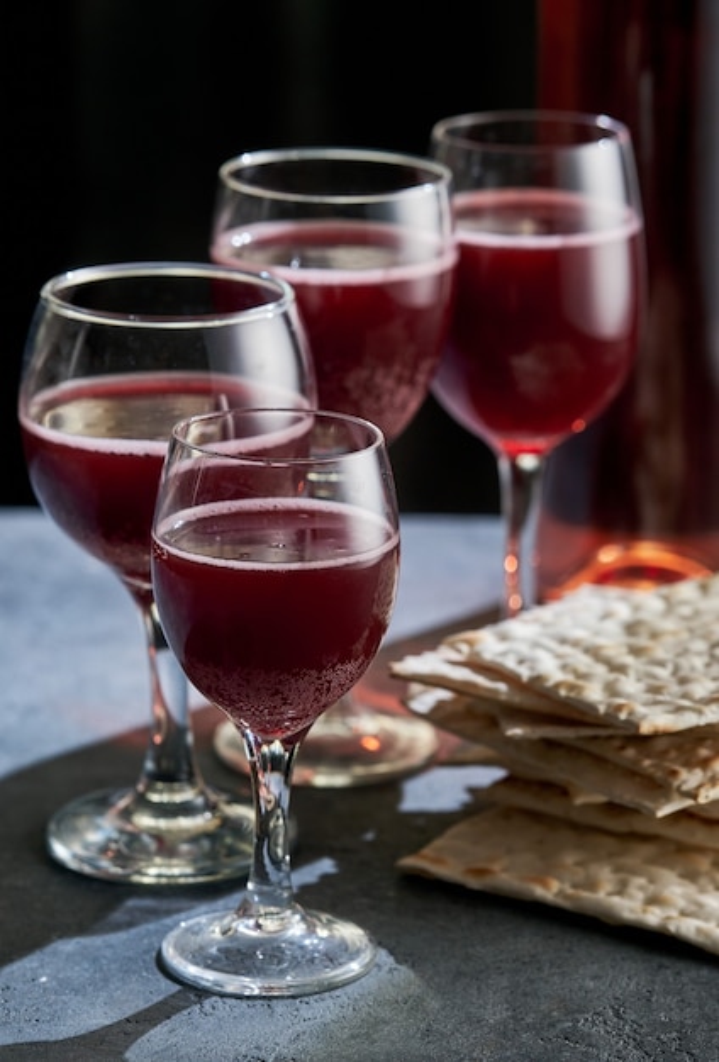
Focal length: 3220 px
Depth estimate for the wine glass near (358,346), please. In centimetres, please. 94.1
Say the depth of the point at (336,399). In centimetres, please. 95.0
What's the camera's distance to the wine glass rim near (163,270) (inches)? 35.0
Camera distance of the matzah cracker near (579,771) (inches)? 33.1
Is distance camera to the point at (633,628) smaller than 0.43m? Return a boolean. False
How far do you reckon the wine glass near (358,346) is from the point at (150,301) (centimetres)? 7.6
